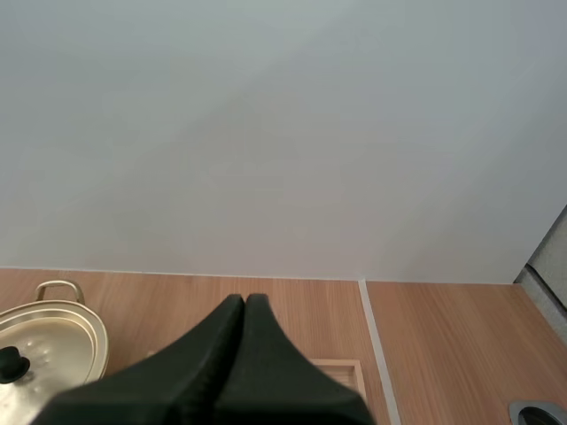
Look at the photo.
**What distance is the point at (52,360) from the camera at? I need it in mm. Answer in a sentence.**
The distance from the camera to the point at (52,360) is 349 millimeters.

**Please report the distance between the lens and the point at (336,177). I need it in mm. Answer in a sentence.**
From the viewpoint of this photo, the point at (336,177) is 437 millimeters away.

**Identify whichever of the point at (76,29) and the point at (104,189) lies farther from the camera. Answer in a sentence.**
Of the pair the point at (76,29) and the point at (104,189), the one farther out is the point at (104,189).

**distance camera the point at (281,112)
I need it in mm. Answer in a sentence.**
Measured from the camera, the point at (281,112) is 381 millimeters away.

